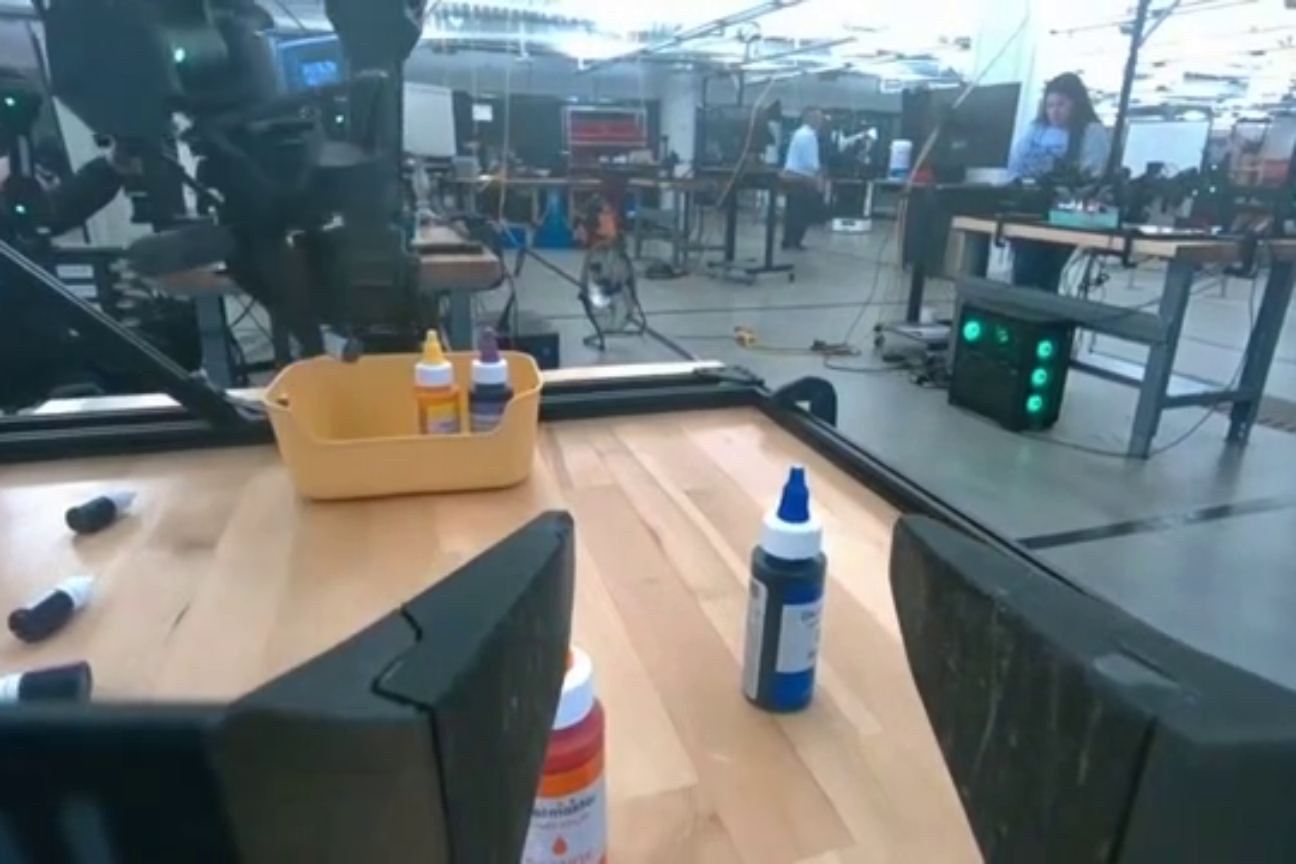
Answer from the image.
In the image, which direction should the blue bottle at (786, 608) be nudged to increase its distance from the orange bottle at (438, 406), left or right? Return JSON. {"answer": "right"}
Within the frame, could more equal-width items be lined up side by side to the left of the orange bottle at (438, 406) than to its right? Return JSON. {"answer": "no"}
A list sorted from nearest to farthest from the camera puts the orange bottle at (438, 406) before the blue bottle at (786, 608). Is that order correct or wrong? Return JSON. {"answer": "wrong"}
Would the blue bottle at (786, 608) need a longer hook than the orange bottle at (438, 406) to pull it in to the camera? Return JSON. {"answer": "no"}
